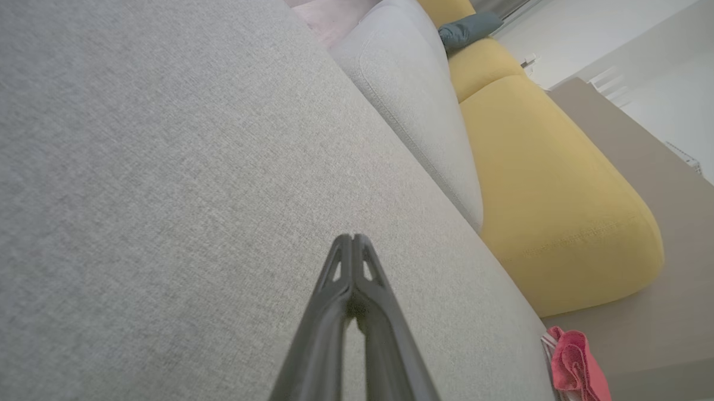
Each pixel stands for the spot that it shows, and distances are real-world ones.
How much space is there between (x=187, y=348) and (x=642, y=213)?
35.15 inches

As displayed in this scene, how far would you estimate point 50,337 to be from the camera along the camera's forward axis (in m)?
0.092

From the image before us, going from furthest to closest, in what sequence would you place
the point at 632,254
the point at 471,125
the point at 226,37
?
the point at 471,125, the point at 632,254, the point at 226,37

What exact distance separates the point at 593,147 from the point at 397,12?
3.095 feet

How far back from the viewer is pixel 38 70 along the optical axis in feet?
0.404

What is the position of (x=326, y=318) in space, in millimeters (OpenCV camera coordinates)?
(-7, 28, 66)

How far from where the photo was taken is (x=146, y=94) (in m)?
0.157

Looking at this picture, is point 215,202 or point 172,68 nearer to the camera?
point 215,202

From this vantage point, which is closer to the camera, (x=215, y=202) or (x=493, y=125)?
(x=215, y=202)

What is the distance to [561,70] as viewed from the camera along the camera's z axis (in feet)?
5.837

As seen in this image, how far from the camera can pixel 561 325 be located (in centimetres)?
81.1

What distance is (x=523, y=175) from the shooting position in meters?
0.897

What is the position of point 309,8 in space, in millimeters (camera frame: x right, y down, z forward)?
(-245, -988, 1527)

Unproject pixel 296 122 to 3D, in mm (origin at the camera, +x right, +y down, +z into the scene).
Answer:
(-50, -64, 244)

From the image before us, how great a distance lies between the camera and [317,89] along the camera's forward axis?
303mm

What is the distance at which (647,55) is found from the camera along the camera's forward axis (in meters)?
1.529

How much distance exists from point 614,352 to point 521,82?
1.173 meters

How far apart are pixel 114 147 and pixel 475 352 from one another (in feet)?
1.100

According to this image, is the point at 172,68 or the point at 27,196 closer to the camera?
the point at 27,196

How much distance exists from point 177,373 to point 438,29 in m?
2.716

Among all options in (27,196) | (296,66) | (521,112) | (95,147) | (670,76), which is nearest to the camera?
(27,196)

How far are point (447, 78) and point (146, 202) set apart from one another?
144.7 cm

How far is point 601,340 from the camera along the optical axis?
722 millimetres
